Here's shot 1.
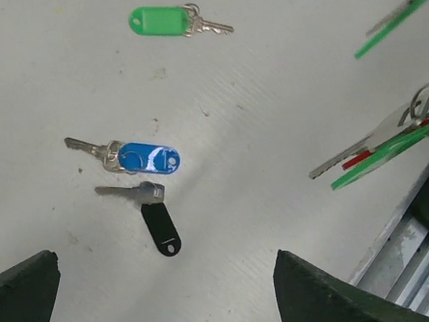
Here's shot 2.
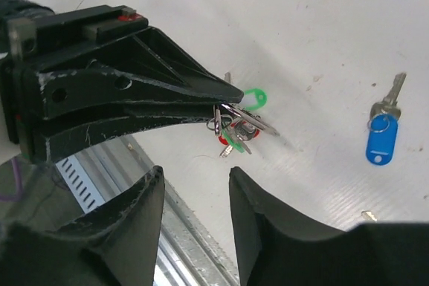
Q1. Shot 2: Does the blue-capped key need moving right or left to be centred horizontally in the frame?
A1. left

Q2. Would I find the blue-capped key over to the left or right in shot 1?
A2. left

